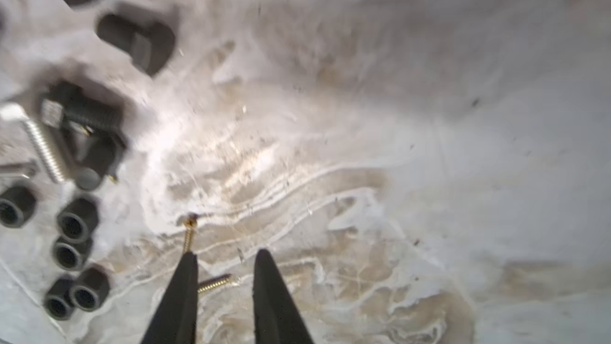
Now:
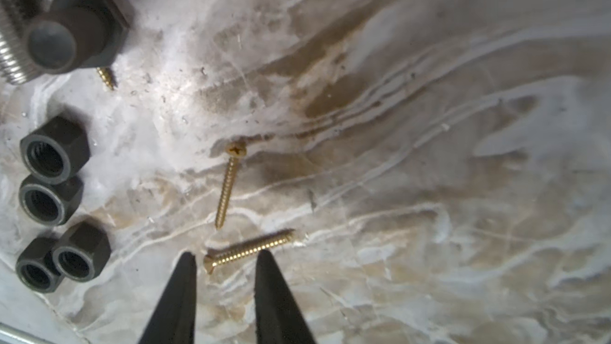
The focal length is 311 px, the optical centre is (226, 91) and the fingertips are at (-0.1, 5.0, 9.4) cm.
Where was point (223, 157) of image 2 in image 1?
[184, 226]
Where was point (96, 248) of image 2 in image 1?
[100, 287]
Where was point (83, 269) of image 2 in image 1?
[90, 302]
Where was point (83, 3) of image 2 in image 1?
[101, 142]
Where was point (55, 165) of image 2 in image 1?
[76, 231]
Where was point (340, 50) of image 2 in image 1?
[246, 167]
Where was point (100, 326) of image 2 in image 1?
out of view
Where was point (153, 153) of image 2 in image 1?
[140, 222]
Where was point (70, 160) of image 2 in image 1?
[87, 228]
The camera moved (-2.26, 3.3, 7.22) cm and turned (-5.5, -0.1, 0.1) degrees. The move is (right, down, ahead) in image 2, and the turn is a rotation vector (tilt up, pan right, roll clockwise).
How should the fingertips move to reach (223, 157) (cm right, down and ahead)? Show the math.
In image 1: (184, 226)
Lens distortion: small
Corrected for the turn = (184, 226) rotated by (5.5, 0.1, -0.1) degrees = (186, 192)
Shift in x = 186 - 223 = -37 px
Pixels from centre = 186 - 226 = -40 px
Depth = (focal length * move right - pixels from centre * move ahead) / shift = (311 * (-2.26) - (-40) * 7.22) / (-37) = (-702.86 - (-288.8)) / (-37) = -414.06 / (-37) = 11.2 cm
Right of the camera ≈ -0.1 cm
Down from the camera ≈ 2.2 cm
Offset = (right, down, depth) - fingertips = (-0.1, 2.2, 11.2) - (-0.1, 5.0, 9.4) = (0.0, -2.8, 1.8) cm
Between the fingers? no
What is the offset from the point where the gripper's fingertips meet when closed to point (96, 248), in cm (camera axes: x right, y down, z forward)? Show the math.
In image 1: (100, 287)
Lens distortion: small
Corrected for the turn = (100, 287) rotated by (5.5, 0.1, -0.1) degrees = (108, 248)
Shift in x = 108 - 96 = 12 px
Pixels from centre = 108 - 226 = -118 px
Depth = (focal length * move right - pixels from centre * move ahead) / shift = (311 * (-2.26) - (-118) * 7.22) / 12 = (-702.86 - (-851.96)) / 12 = 149.1 / 12 = 12.4 cm
Right of the camera ≈ -5.2 cm
Down from the camera ≈ 5.9 cm
Offset = (right, down, depth) - fingertips = (-5.2, 5.9, 12.4) - (-0.1, 5.0, 9.4) = (-5.1, 0.9, 3.0) cm
Between the fingers? no
